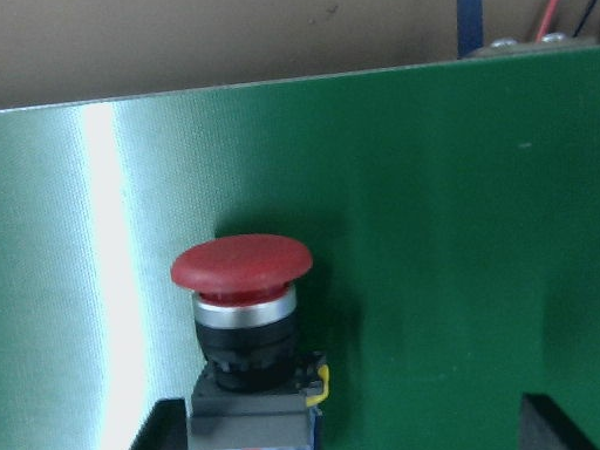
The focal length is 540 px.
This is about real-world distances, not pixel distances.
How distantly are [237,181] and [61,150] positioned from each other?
0.055 m

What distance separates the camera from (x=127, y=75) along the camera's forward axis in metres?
0.234

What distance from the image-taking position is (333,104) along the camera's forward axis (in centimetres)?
15.8

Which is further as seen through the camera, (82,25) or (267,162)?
(82,25)

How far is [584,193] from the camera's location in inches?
6.22

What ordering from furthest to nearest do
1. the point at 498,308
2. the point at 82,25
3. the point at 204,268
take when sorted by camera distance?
1. the point at 82,25
2. the point at 498,308
3. the point at 204,268

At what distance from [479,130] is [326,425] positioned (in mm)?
105

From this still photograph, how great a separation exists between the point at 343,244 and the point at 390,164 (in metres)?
0.028

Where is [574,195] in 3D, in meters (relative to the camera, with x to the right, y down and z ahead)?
(0.081, -0.009, 0.158)

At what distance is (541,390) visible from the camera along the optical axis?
0.171m

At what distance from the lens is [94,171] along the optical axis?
16.9cm

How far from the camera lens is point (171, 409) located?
0.455 feet

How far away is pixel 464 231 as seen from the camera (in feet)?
0.535

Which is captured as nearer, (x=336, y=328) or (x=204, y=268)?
(x=204, y=268)

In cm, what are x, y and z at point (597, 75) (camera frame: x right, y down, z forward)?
(8.3, -4.2, 15.0)

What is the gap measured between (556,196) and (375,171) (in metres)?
0.053

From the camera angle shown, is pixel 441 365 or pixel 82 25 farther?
pixel 82 25

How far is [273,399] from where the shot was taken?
0.478 feet

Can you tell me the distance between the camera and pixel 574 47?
15.0 cm

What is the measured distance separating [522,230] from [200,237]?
0.098m

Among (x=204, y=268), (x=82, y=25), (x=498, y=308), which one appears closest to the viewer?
(x=204, y=268)

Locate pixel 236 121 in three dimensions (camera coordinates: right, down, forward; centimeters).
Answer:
(-1.9, -3.1, 16.1)

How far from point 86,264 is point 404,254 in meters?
0.101
